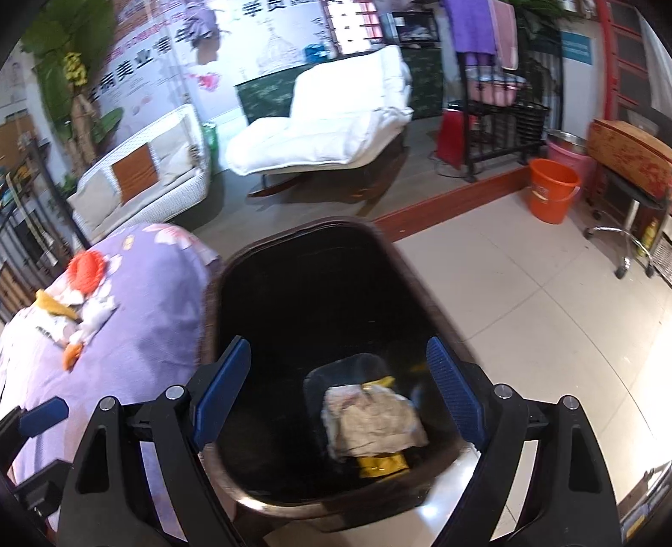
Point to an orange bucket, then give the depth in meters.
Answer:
[552, 195], 0.893 meters

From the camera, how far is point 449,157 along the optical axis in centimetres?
129.6

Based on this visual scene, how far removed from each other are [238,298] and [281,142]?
1010 mm

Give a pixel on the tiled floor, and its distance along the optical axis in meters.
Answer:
(527, 293), 0.810 meters

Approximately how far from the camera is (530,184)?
48.78 inches

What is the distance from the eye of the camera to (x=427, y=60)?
1739 mm

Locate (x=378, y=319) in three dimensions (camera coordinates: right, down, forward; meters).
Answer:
(0.066, 0.071, 0.404)

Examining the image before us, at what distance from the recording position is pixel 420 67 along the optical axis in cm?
178.1

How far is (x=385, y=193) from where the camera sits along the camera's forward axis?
1215 millimetres

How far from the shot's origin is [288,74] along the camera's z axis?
5.292 ft

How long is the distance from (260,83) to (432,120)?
5.082 feet

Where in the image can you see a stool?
(625,182)

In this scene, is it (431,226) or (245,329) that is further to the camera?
(431,226)

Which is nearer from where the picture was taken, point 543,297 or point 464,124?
point 543,297

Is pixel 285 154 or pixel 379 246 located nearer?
pixel 379 246

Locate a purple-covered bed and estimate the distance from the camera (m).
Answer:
(154, 323), 0.220 m

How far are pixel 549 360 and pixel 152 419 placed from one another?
0.964m

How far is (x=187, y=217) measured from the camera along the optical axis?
1663mm

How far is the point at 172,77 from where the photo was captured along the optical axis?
1547mm

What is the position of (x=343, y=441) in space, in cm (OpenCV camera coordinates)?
(0.9, 21.7, 29.2)

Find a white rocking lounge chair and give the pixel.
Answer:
(334,122)

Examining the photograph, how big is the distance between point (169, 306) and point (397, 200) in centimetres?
108.2

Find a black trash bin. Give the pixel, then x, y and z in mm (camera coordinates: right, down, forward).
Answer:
(231,473), at (-77, 147, 141)
